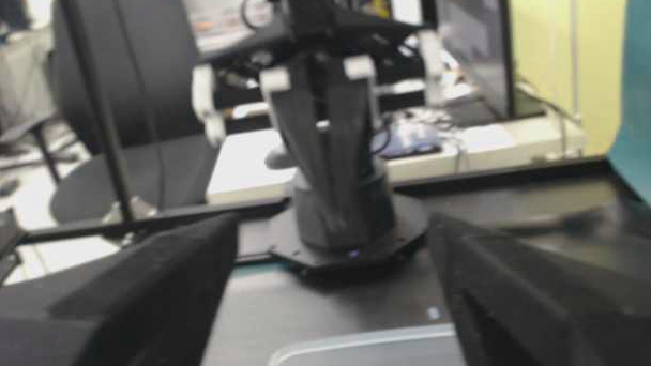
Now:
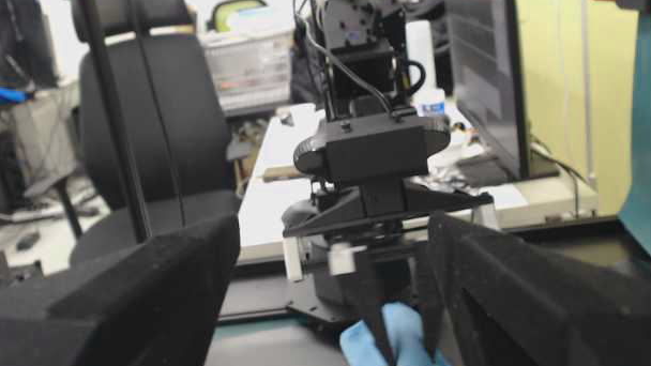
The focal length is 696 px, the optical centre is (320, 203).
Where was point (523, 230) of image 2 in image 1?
[507, 172]
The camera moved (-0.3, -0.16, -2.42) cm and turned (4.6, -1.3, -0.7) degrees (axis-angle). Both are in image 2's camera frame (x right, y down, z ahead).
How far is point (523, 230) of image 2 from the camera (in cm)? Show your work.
Match in image 1: (507, 172)
Lens distortion: small
With the camera's turn undone = (507, 172) rotated by (-4.6, 1.3, 0.7) degrees = (524, 230)
Parallax in x = 524 - 523 = 1 px, too small to triangulate
Depth ≈ 91.9 cm
